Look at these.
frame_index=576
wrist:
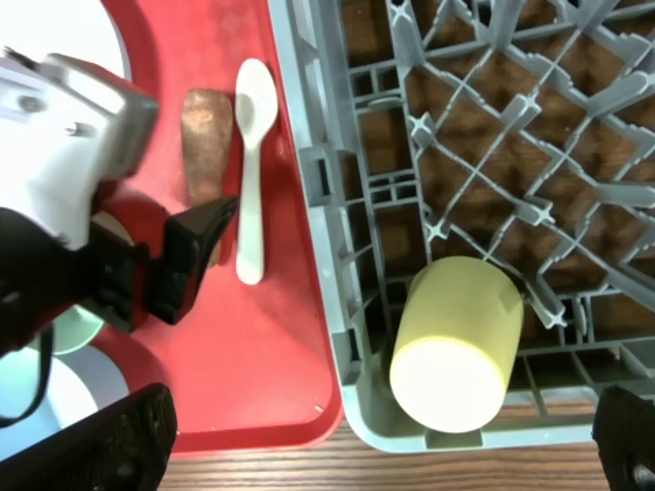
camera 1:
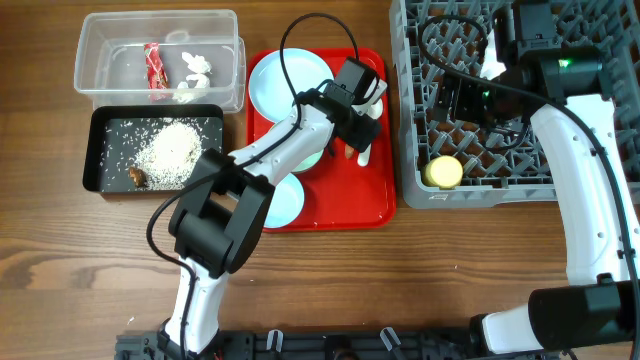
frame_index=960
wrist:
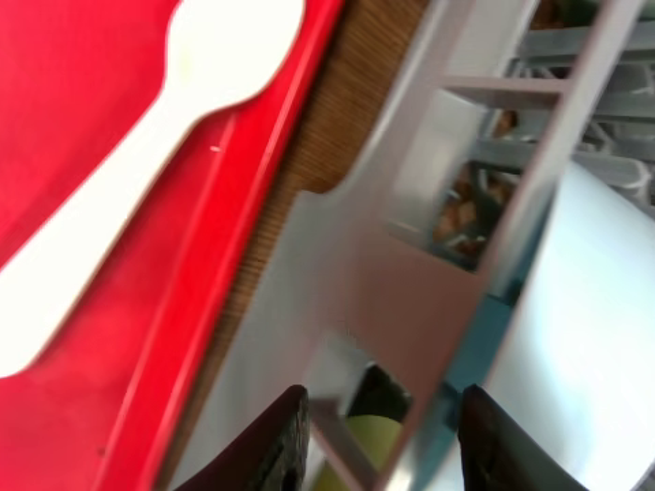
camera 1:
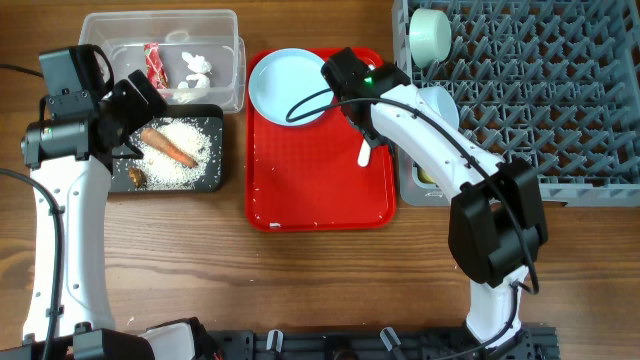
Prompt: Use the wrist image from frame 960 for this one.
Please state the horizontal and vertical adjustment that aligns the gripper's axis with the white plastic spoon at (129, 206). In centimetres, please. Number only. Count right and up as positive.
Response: (-8.1, 2.4)

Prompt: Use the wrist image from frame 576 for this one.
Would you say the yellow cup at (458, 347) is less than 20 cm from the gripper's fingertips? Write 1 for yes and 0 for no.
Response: 1

